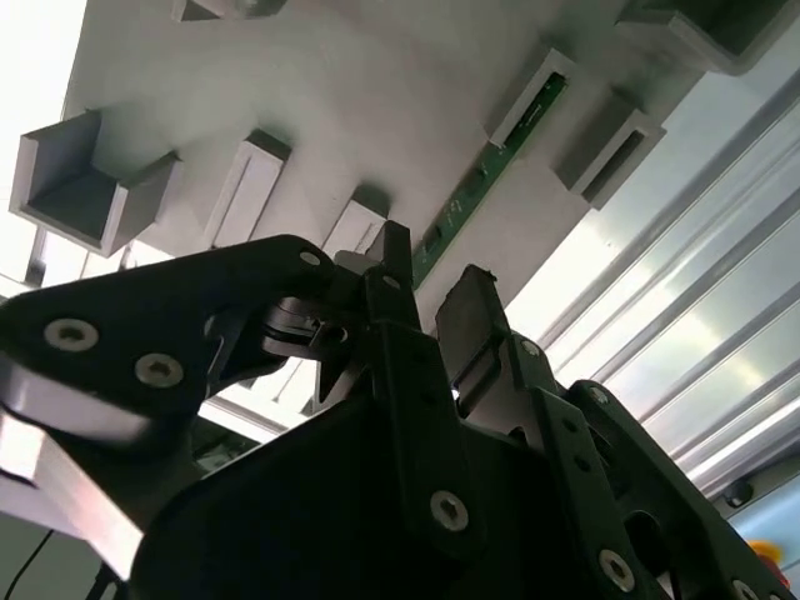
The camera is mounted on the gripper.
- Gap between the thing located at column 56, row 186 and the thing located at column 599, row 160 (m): 0.153
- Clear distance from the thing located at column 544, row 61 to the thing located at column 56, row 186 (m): 0.125
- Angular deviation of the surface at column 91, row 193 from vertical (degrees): 6
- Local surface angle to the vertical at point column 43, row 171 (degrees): 4
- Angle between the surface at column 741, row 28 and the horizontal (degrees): 80
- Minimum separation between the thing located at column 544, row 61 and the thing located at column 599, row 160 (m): 0.024
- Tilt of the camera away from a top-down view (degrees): 35
